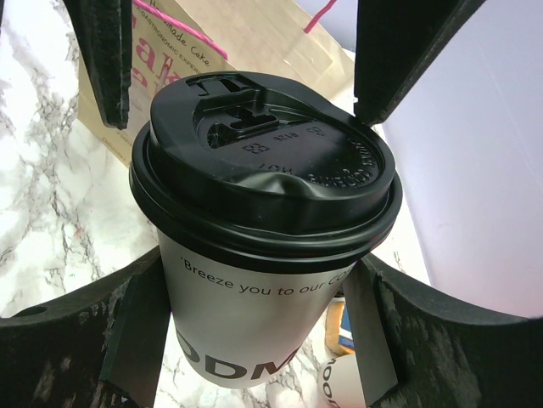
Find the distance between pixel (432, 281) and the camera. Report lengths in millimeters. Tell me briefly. About 678 mm from the camera.
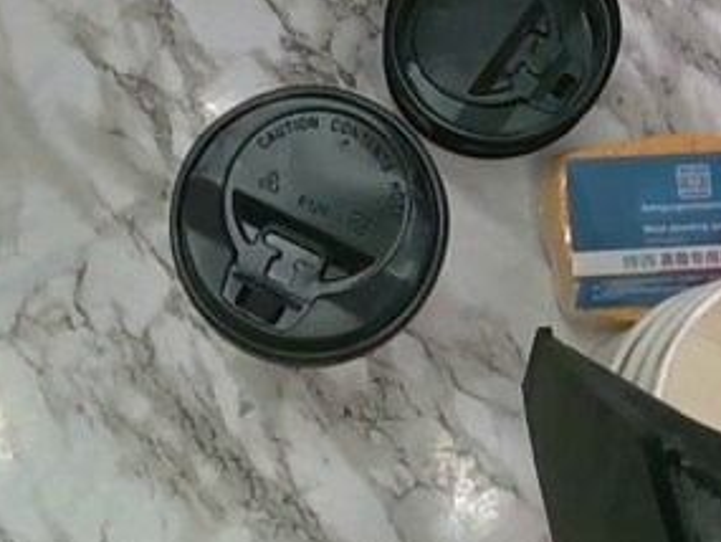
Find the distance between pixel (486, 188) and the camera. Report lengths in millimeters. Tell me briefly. About 434 mm from the camera.
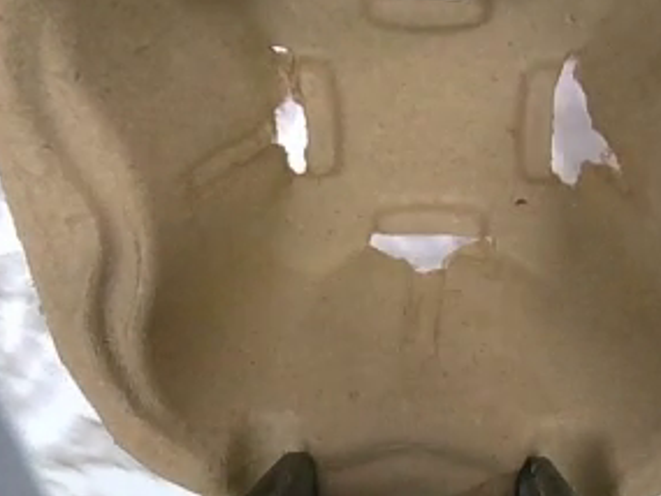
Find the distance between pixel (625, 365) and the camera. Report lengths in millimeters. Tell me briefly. About 132 mm from the camera.
